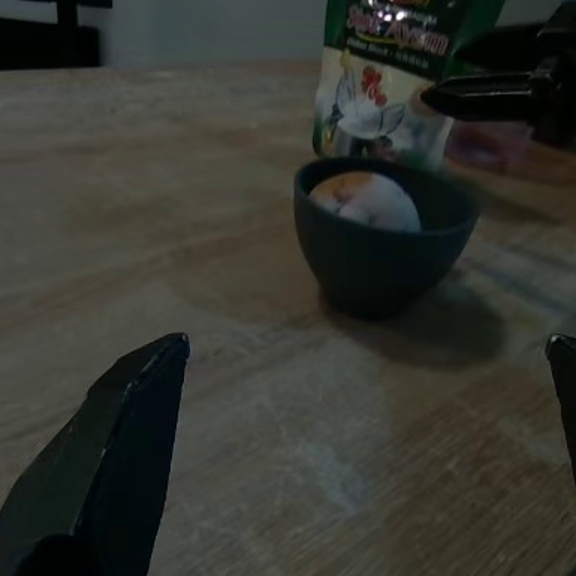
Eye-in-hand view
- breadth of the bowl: 3.3 inches
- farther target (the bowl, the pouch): the pouch
